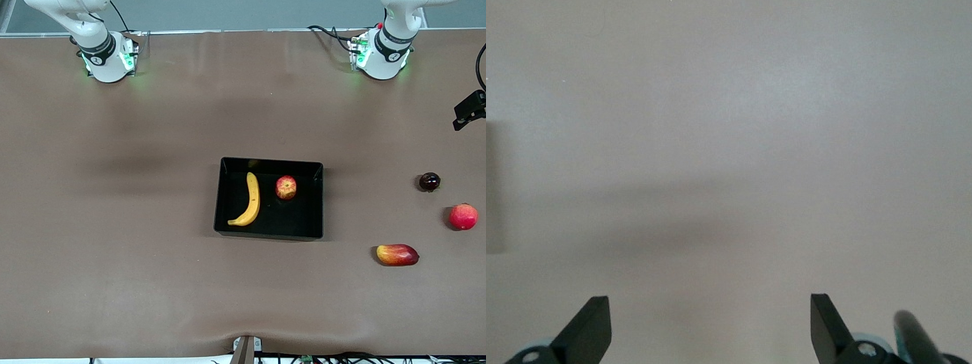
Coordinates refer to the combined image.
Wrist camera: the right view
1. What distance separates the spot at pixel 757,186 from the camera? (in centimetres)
approx. 63.2cm
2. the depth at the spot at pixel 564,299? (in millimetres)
approx. 678mm
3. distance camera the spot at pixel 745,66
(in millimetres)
approx. 599mm
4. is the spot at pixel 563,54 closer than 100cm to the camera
yes
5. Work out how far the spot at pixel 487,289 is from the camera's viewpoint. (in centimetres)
approx. 67.8cm
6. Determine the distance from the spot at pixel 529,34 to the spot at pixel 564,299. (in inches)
approx. 19.8in
